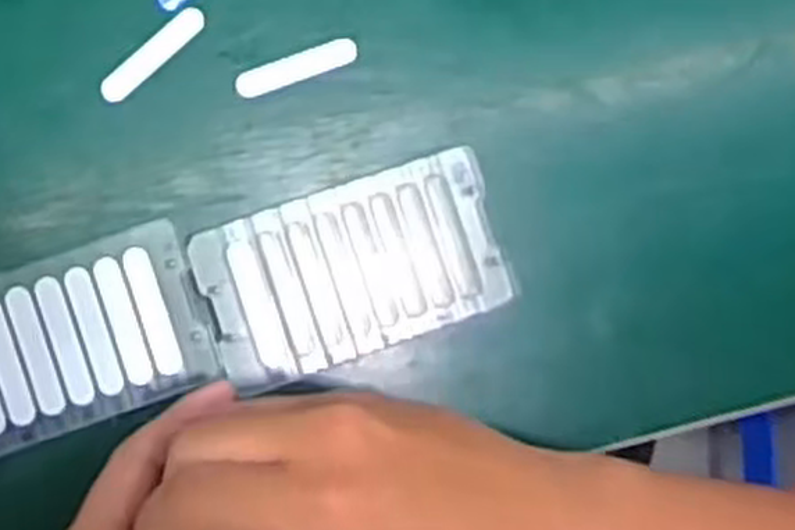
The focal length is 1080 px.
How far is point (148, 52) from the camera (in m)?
0.436
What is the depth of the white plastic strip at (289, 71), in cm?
44.4
